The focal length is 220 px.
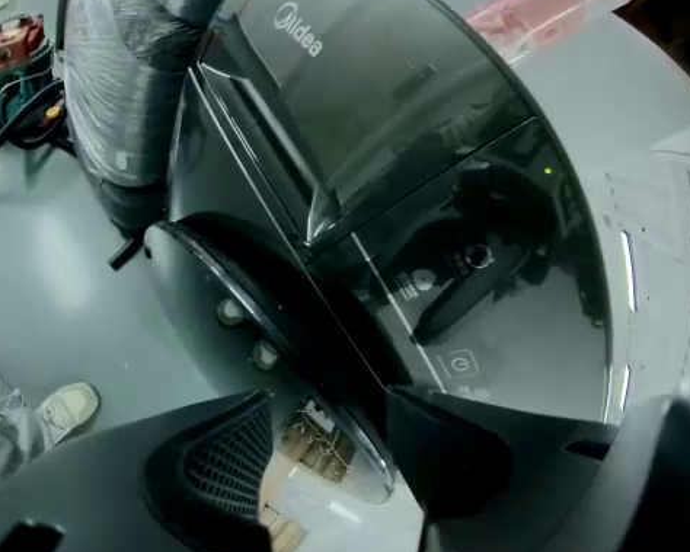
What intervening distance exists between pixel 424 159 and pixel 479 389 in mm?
125

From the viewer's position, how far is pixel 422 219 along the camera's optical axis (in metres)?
0.091

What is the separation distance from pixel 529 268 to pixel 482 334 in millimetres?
39

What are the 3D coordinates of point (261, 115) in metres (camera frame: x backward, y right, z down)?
(-0.110, -0.048, -0.097)

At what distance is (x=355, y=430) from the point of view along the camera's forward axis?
5.16 inches

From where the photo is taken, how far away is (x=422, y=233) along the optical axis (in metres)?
0.094

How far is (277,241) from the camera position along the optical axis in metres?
0.142

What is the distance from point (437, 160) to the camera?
0.078 meters

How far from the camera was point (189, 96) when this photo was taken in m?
0.135

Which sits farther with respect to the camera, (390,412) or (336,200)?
(336,200)

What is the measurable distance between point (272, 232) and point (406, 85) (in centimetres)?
11.2

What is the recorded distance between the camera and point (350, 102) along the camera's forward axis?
0.085 metres

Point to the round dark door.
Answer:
(280, 309)

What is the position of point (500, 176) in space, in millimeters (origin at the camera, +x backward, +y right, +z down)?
(-69, 57, -36)

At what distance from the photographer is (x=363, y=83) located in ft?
0.257

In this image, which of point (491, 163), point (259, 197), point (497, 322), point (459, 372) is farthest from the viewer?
point (259, 197)

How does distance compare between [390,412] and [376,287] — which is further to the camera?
[376,287]
